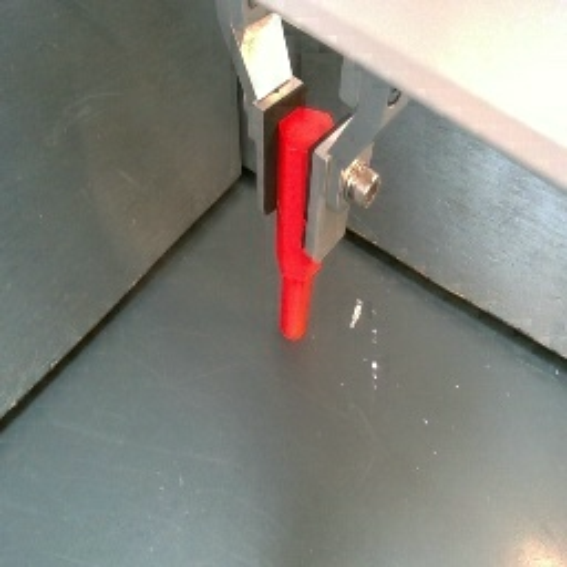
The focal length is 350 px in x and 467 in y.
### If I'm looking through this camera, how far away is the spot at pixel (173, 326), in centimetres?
~20.5 centimetres

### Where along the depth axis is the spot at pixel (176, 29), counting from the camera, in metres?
~0.238 metres

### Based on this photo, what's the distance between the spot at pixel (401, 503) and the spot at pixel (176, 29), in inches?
~10.1 inches

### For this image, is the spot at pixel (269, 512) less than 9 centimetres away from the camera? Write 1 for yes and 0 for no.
0

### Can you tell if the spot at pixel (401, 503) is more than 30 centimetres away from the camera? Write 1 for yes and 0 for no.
0

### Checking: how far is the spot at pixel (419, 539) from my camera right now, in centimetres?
~14.9 centimetres

